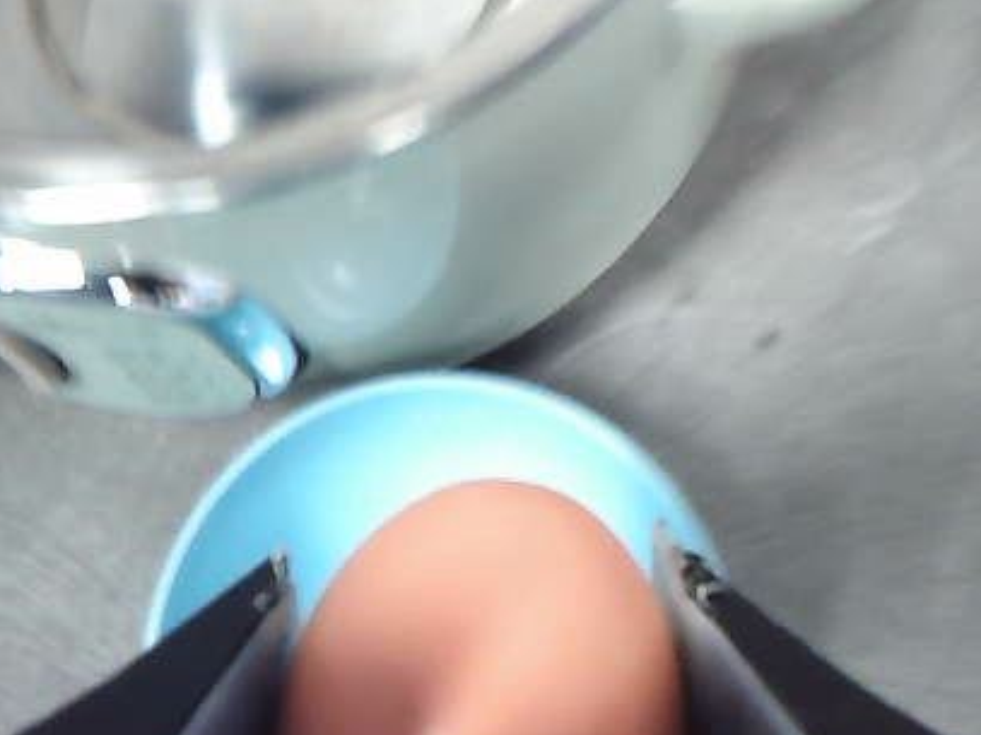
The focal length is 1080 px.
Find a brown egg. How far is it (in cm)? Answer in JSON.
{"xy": [485, 695], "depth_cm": 10.1}
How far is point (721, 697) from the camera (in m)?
0.105
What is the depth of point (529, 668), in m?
0.103
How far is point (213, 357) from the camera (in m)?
0.211
